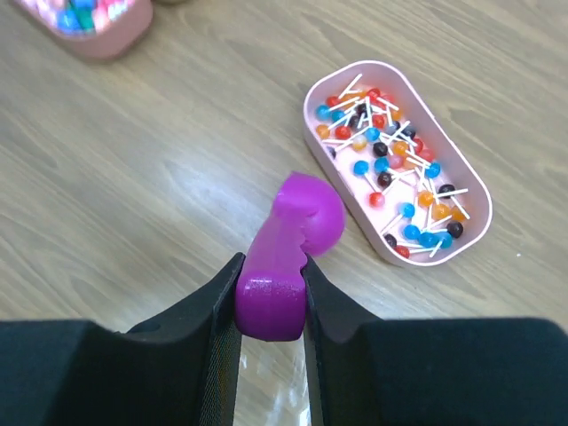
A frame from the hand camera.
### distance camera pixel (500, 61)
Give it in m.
0.367

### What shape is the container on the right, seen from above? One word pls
Oval

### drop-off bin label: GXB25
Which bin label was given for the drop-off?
Bin label GXB25

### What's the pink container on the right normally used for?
It's used for holding and sorting small items.

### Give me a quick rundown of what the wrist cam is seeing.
The black gripper is holding a glossy purple object over a wood-grain surface. To the right is a pale pink container of small colorful balls on white sticks, and another pink container with colorful contents is partly visible at the top left.

